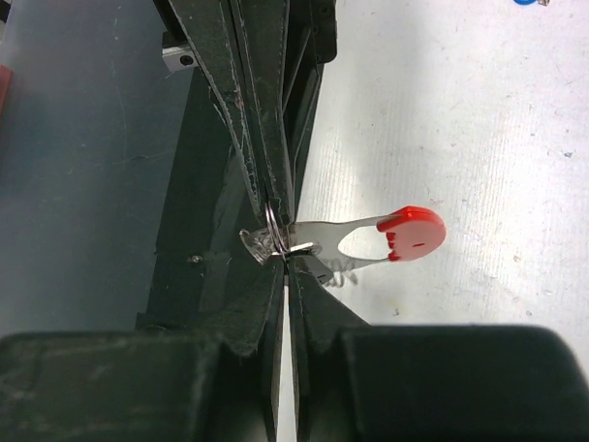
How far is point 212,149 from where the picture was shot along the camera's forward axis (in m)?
0.417

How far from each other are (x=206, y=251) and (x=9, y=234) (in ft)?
1.022

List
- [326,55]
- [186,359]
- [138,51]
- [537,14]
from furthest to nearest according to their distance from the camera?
[138,51]
[537,14]
[326,55]
[186,359]

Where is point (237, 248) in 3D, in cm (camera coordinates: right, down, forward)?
(-5.8, 2.8, 38.9)

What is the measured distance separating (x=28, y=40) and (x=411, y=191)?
0.595m

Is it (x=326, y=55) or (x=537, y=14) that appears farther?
(x=537, y=14)

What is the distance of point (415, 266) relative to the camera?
331mm

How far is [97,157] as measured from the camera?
0.474 meters

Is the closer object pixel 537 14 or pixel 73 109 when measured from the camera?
pixel 537 14

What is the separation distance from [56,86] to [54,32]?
0.090 meters

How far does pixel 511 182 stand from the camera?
317mm

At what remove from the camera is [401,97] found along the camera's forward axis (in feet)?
1.178

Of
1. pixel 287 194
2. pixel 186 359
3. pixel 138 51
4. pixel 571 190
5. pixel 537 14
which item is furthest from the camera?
pixel 138 51

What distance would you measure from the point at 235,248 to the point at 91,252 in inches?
7.64

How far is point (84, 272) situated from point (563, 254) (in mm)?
488

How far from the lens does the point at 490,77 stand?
335 millimetres

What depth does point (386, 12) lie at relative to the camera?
1.241 ft

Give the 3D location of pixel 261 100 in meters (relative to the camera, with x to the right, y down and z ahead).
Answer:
(-0.011, -0.038, 0.121)

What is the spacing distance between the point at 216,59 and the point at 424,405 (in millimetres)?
115

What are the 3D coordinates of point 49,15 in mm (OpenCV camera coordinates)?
(-359, -302, 549)

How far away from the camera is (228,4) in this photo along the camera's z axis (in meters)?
0.114

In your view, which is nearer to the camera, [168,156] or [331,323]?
[331,323]

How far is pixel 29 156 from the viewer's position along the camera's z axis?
51.6 cm
